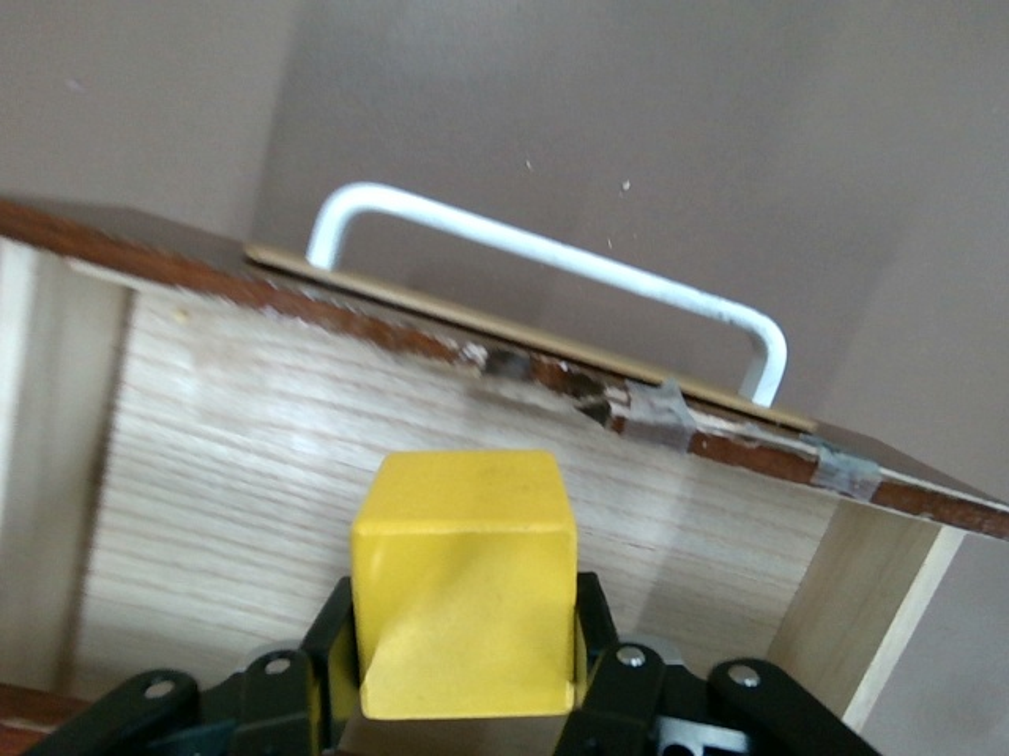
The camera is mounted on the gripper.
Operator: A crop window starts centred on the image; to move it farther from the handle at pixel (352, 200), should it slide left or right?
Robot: right
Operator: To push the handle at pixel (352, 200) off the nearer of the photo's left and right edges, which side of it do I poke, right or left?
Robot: right
